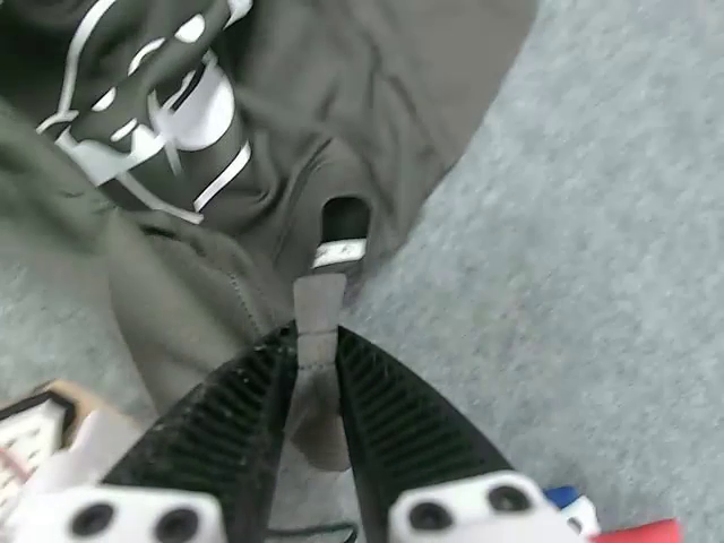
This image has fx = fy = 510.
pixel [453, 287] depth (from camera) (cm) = 28.5
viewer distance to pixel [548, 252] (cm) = 29.7
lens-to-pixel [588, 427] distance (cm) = 32.0
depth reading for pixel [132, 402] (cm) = 24.9
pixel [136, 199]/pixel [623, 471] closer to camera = pixel [136, 199]
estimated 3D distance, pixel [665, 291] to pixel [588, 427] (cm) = 9.7
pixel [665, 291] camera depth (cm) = 32.2
